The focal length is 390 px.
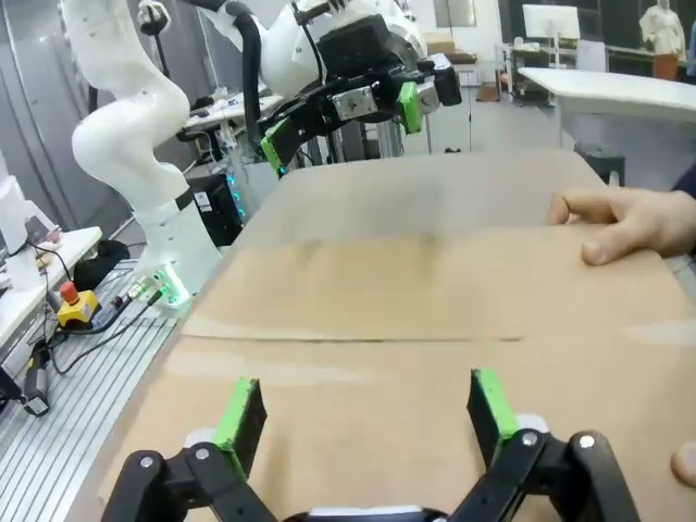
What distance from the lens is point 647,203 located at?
0.236 metres

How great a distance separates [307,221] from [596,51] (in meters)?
5.063

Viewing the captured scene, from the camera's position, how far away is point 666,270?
21.6 centimetres

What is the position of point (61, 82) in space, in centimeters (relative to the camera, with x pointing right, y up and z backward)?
(-233.7, 153.4, -232.0)

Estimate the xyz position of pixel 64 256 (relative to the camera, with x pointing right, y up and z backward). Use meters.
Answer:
(-0.682, 0.035, -0.773)

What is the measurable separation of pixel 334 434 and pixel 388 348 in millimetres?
60

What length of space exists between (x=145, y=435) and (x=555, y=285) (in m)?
0.264

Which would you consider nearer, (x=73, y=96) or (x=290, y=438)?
(x=290, y=438)

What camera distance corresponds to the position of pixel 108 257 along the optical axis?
46.42 inches

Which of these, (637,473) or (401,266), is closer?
(637,473)

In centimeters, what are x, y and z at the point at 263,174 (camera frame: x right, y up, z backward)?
(-48.2, 54.5, -215.8)

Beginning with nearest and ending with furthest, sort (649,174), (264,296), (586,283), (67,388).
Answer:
(586,283), (264,296), (67,388), (649,174)

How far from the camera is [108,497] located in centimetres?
15.6

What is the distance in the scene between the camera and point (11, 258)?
647 mm

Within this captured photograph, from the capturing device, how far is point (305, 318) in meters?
0.250

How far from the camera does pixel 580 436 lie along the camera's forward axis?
8.8cm

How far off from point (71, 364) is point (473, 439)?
2.251 feet

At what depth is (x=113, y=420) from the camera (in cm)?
49.2

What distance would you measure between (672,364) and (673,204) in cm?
15.7

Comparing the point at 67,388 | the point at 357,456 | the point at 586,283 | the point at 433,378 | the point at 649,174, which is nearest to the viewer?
the point at 357,456

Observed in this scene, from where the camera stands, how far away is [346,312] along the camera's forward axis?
9.72 inches

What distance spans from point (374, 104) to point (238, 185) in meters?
2.055

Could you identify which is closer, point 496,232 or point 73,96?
point 496,232
